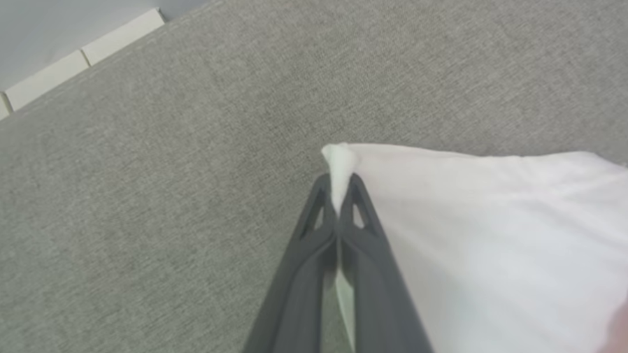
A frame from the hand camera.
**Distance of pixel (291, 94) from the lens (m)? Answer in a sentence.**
The camera sees pixel (291, 94) at a depth of 0.162 m.

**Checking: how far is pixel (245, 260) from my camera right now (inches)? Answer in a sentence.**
Along the camera's viewing axis, pixel (245, 260) is 5.9 in out.

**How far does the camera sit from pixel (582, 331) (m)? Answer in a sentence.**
The estimated depth of pixel (582, 331) from the camera is 0.131 m.

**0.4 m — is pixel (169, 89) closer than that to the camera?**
yes

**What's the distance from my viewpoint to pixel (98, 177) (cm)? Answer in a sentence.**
Relative to the camera, pixel (98, 177) sits at a depth of 16.7 cm.

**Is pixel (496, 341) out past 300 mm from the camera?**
no

